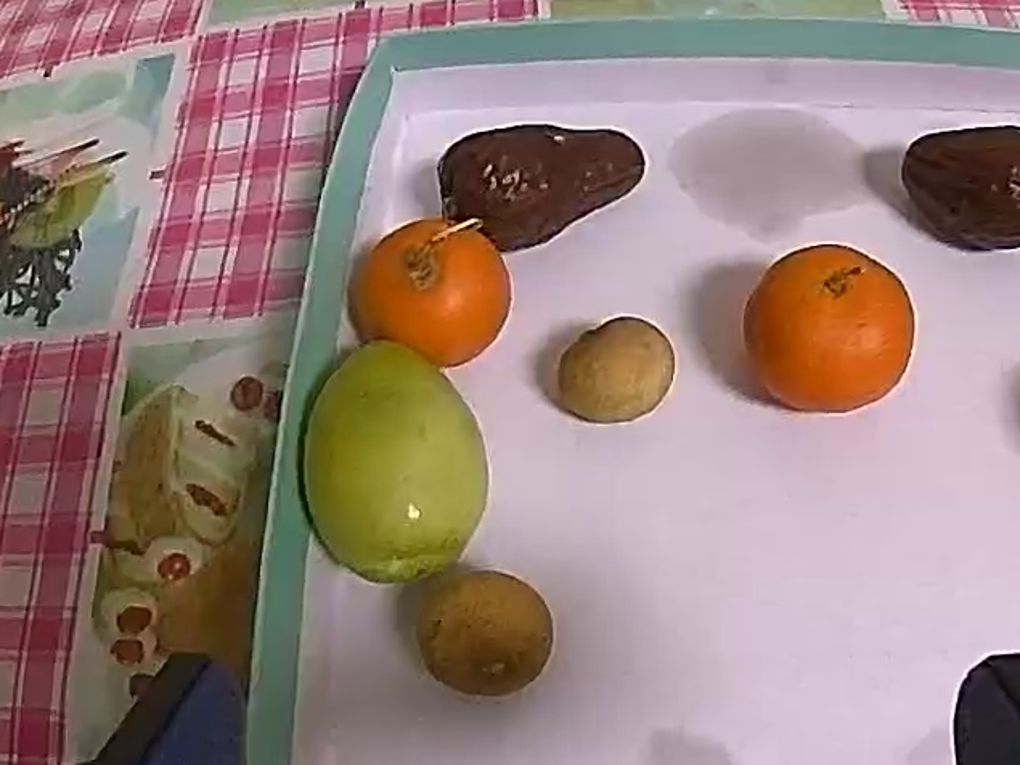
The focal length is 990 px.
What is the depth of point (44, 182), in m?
0.293
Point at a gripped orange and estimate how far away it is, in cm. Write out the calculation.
Pixel: (431, 290)
Opposite edges: (361, 257), (506, 315)
Apparent size = √((506 − 361)² + (315 − 257)²) = 156 px
True size ≈ 3.7 cm
Depth = focal length × true size ÷ apparent size = 990 × 3.7 ÷ 156 = 23.5 cm
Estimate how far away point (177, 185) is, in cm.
28.9
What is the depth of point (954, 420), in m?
0.231
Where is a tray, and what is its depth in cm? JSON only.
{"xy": [778, 595], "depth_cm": 21.1}
